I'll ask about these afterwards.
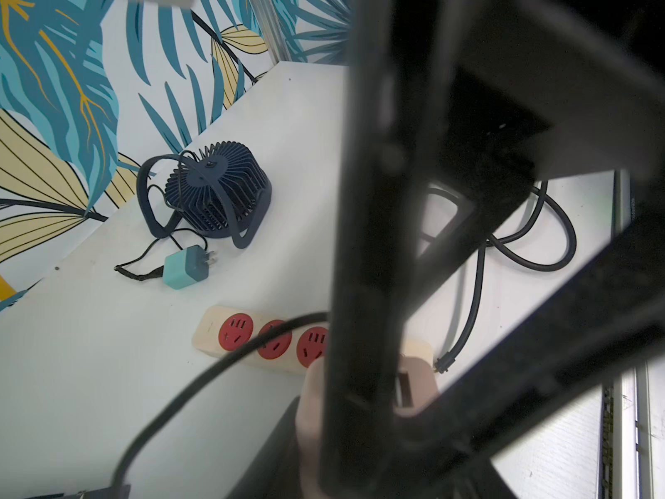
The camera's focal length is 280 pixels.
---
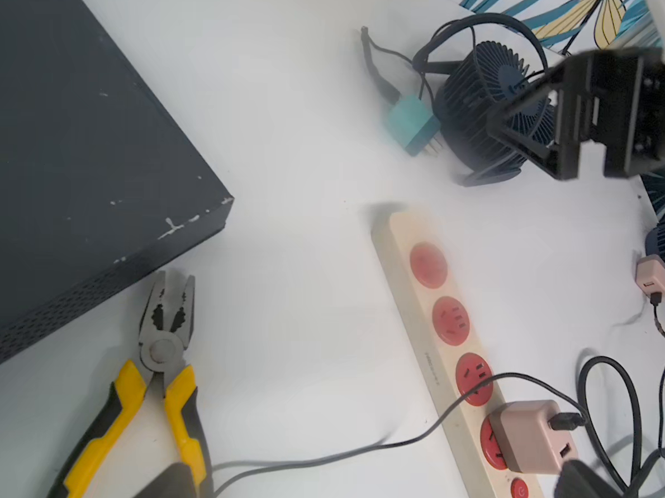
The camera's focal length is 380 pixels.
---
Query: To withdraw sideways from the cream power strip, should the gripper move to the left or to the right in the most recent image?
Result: left
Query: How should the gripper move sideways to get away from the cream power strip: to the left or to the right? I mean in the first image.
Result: right
